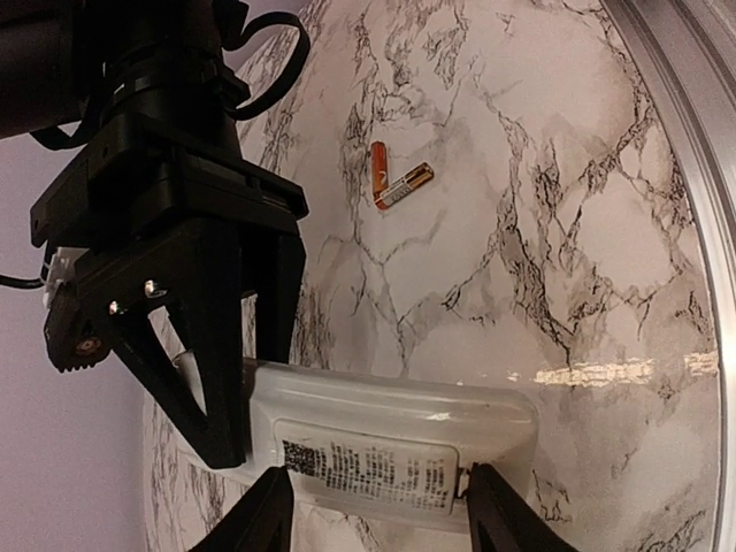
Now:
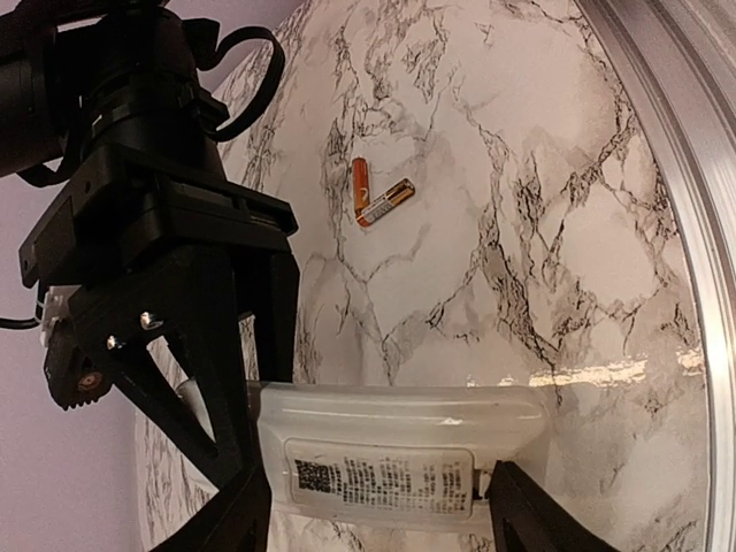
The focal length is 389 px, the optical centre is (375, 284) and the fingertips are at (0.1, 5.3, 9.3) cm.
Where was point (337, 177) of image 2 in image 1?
[355, 161]
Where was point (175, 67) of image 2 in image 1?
[201, 43]
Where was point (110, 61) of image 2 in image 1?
[140, 34]
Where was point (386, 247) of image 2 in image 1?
[403, 229]
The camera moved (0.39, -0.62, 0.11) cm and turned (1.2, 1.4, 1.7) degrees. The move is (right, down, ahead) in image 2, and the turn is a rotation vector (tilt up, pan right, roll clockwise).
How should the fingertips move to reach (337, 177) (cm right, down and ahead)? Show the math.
Same point in image 1: (355, 161)
Lens distortion: small
Corrected for the turn = (355, 161) rotated by (-1.2, -1.4, -1.7) degrees = (342, 170)
Shift in y = 170 - 177 = -7 px, too small to triangulate
Depth by eye: about 29.1 cm
Right of the camera: about -2.9 cm
Down from the camera: about -8.2 cm
From the fingertips = (right, down, depth) - fingertips = (-2.9, -8.2, 29.1) - (0.1, 5.3, 9.3) = (-3.0, -13.5, 19.8) cm
Would closing now pinch that exact spot? no
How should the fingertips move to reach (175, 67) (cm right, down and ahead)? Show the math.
Same point in image 1: (201, 43)
Lens distortion: too large to triangulate
Depth by eye: about 12.4 cm
Right of the camera: about -7.9 cm
Down from the camera: about -8.6 cm
From the fingertips = (right, down, depth) - fingertips = (-7.9, -8.6, 12.4) - (0.1, 5.3, 9.3) = (-8.0, -13.9, 3.1) cm
Would closing now pinch that exact spot? no
